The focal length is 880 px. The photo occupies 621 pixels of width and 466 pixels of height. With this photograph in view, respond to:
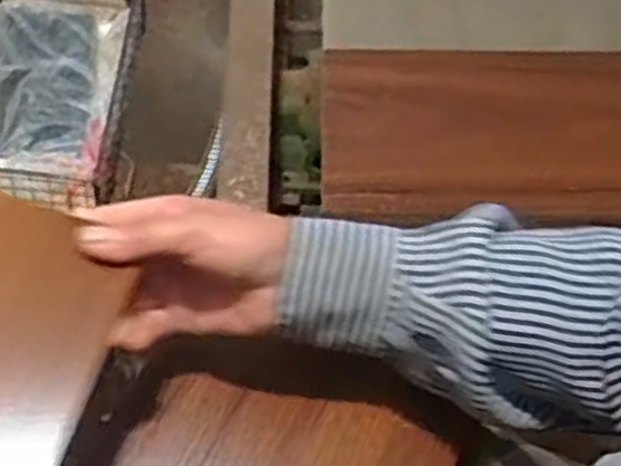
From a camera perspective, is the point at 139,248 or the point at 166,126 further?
the point at 166,126

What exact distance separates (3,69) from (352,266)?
0.411 m

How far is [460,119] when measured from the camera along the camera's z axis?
782 mm

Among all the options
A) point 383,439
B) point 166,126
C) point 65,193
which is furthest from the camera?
point 166,126

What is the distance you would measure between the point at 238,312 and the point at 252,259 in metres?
0.036

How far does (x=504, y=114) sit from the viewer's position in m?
0.792

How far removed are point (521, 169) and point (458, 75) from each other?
122 millimetres

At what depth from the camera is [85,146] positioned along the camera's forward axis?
2.277 ft

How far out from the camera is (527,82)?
81.2 cm

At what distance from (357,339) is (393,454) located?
0.275 ft

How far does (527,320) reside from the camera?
0.474 m

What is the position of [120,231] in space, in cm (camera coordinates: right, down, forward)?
(-9.8, -0.1, 45.5)

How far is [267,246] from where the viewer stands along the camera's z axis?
0.458m

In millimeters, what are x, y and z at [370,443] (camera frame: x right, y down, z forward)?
(35, 123, 518)

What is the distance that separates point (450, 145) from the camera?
76.4 cm

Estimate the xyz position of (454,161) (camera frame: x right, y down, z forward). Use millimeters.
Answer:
(122, -61, 753)

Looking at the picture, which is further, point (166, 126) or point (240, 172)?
point (166, 126)

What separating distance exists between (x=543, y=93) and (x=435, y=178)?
0.485 ft

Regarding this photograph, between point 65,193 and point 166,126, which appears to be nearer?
point 65,193

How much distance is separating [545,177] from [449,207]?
3.55 inches

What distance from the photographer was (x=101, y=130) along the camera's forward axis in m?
0.692

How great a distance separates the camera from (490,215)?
50.3 cm

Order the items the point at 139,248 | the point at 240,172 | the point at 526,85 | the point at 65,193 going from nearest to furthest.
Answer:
the point at 139,248
the point at 65,193
the point at 526,85
the point at 240,172
